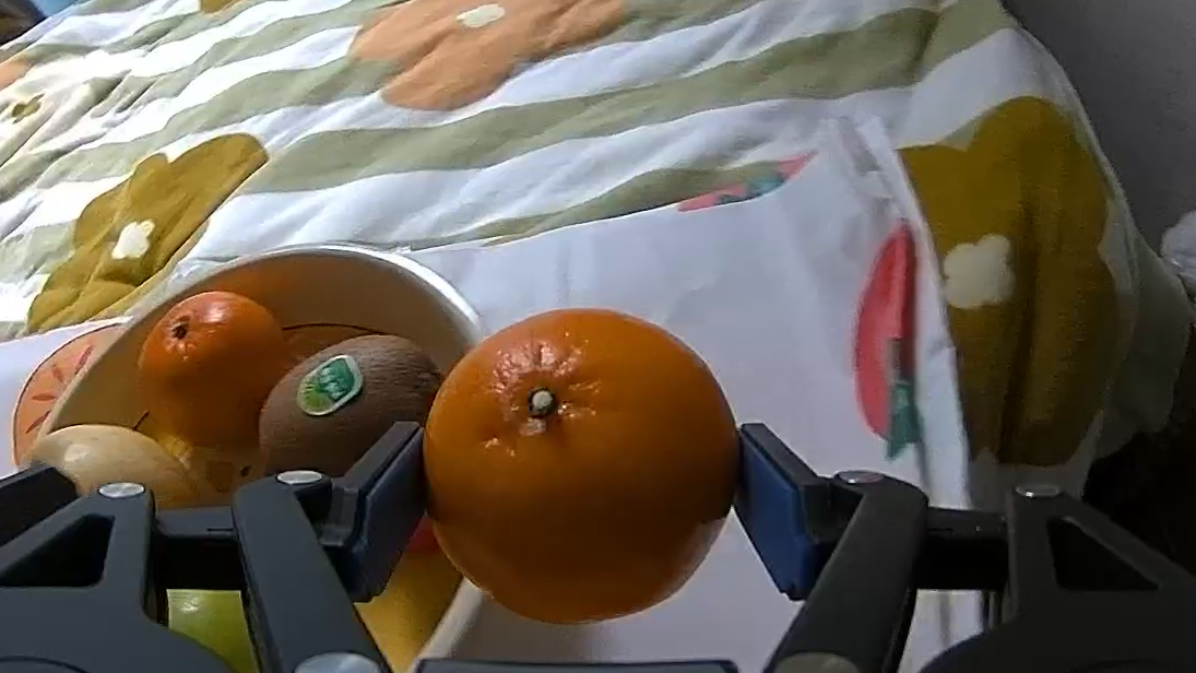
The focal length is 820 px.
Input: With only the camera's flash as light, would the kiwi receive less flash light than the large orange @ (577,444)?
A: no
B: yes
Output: B
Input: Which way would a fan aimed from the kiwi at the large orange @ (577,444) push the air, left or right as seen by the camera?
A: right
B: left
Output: A
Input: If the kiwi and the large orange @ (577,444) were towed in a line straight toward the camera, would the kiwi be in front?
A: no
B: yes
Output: A
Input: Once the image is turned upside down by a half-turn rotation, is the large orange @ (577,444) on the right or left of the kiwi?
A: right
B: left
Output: B
